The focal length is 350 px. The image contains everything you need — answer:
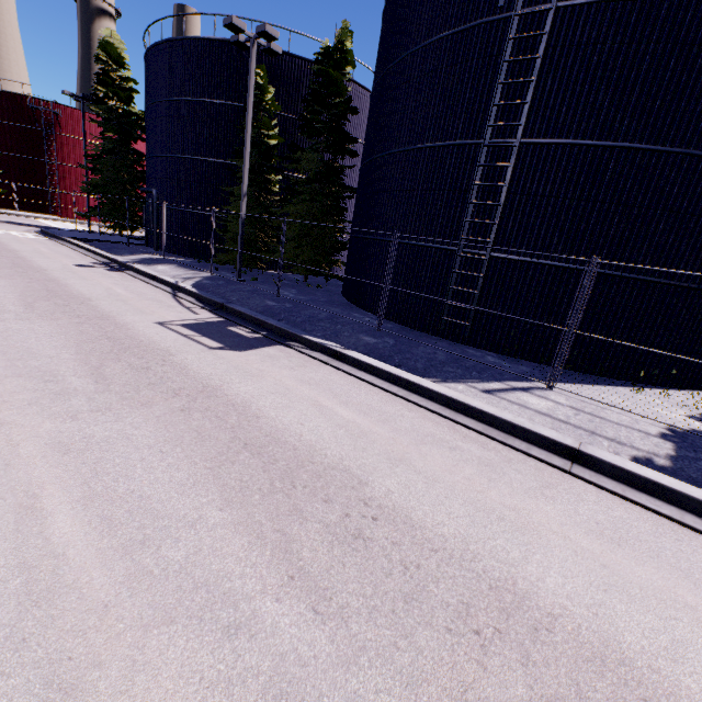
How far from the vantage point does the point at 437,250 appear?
11.8m

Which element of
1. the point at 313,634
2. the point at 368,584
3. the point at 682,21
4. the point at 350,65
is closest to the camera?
the point at 313,634

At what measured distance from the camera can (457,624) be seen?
9.14 ft

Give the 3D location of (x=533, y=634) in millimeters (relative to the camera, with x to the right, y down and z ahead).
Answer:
(1460, 2267, 2807)

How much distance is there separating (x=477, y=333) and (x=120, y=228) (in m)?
31.0

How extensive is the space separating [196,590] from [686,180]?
1305 cm

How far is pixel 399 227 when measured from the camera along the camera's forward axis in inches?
506

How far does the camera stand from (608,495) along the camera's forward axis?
4840mm

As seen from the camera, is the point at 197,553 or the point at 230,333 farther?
the point at 230,333

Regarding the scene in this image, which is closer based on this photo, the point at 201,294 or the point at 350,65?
the point at 201,294

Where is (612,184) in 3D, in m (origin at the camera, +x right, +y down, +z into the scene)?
(6.88, -4.37, 9.23)

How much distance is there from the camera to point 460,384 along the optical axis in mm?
8398

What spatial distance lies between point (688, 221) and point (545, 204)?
11.4ft

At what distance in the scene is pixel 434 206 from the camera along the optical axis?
11.7 m

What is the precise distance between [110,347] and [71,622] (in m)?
5.83

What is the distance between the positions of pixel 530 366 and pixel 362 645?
31.1ft

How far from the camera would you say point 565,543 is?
3828 millimetres

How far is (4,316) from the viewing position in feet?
25.4

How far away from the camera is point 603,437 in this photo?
6770mm

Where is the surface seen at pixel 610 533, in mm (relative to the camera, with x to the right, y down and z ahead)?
(3026, 2130, 4094)

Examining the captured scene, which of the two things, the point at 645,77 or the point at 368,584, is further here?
the point at 645,77

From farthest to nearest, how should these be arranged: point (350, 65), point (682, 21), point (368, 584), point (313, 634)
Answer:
point (350, 65), point (682, 21), point (368, 584), point (313, 634)

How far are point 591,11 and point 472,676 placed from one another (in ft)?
43.8
